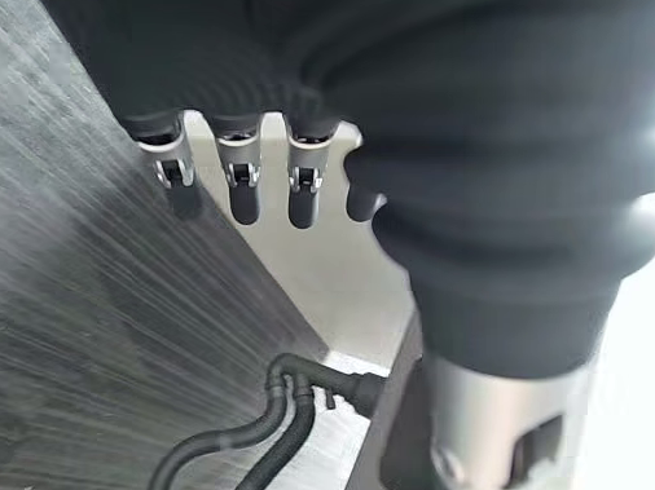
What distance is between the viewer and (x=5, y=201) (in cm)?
59.4

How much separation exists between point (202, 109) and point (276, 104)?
0.016 m

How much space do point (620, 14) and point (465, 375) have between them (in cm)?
4.9

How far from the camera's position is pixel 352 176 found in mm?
70

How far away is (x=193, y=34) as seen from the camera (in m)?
0.068

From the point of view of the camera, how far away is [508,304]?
56 millimetres

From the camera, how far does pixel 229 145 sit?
15.6 centimetres

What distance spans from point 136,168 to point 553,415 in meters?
0.822

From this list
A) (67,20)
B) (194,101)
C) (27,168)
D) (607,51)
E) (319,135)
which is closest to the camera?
(607,51)

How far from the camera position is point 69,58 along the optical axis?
2.146 feet

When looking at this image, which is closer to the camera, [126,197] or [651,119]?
[651,119]

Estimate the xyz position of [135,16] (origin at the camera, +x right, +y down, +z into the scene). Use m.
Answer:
(-0.029, -0.035, 0.065)

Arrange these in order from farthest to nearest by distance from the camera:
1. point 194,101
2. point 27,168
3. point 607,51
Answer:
point 27,168
point 194,101
point 607,51

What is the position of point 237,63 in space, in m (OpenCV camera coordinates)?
(-0.016, -0.031, 0.074)

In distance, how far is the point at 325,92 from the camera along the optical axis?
0.209 feet

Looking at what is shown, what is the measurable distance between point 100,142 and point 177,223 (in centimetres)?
21.1

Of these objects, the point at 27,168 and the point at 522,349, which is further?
the point at 27,168

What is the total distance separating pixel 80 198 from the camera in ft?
2.246

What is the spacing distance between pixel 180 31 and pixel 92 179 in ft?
2.437

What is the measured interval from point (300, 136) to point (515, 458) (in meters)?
0.120

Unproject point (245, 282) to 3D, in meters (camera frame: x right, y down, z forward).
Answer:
(-0.226, 0.104, 1.087)

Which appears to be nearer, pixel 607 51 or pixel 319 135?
pixel 607 51

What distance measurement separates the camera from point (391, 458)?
0.423 metres
